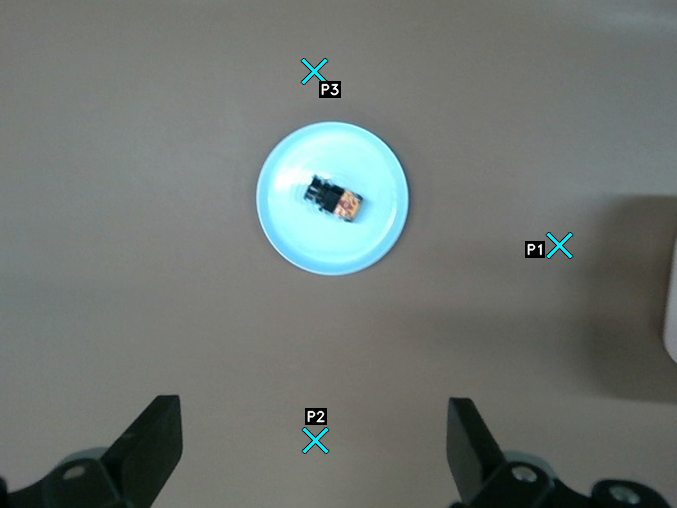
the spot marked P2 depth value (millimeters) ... 612
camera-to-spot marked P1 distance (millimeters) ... 557
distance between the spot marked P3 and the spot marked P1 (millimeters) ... 373
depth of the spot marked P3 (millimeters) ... 559
